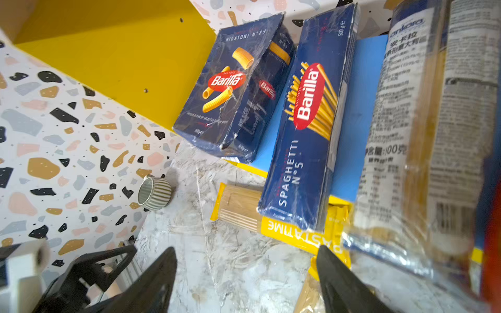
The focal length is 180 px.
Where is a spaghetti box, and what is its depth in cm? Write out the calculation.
Position in the image: (306, 130)
Endpoints: (281, 109), (343, 119)
Size in the image = sqrt((343 - 281)^2 + (119 - 109)^2) = 63 px
Actual size: about 7.3 cm
Depth = focal length * actual size / size in the image = 180 * 7.3 / 63 = 20.9 cm
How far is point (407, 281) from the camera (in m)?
0.24
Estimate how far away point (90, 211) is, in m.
0.59
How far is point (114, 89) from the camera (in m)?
0.25
